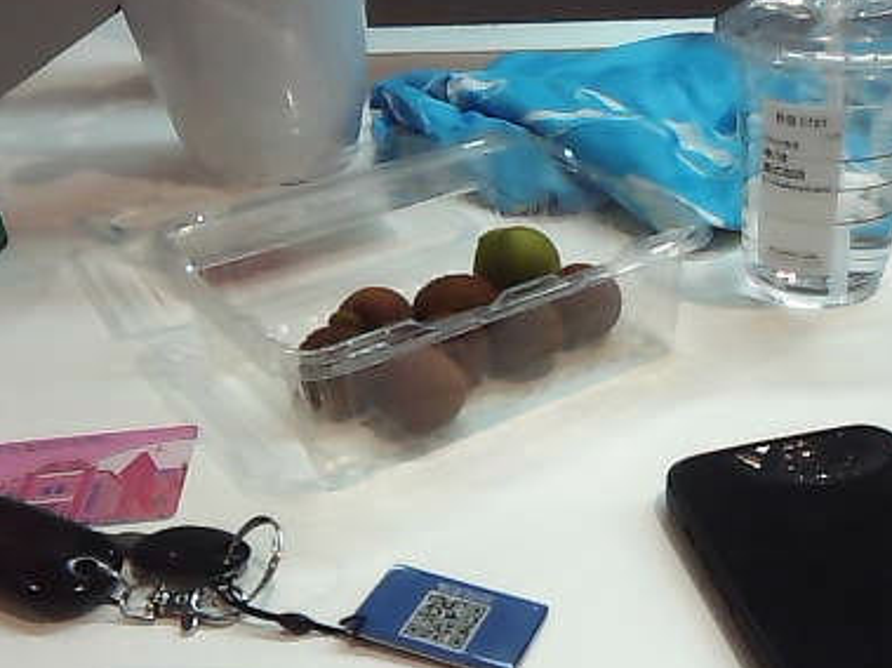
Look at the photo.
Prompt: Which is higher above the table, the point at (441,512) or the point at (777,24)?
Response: The point at (777,24)

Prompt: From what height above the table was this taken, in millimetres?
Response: ~212 mm

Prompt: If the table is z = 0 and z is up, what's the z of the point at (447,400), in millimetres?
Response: ~20 mm

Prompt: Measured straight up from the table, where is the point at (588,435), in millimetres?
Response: ~0 mm

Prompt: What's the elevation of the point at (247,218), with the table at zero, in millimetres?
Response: ~34 mm

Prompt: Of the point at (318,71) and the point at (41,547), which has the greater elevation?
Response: The point at (318,71)

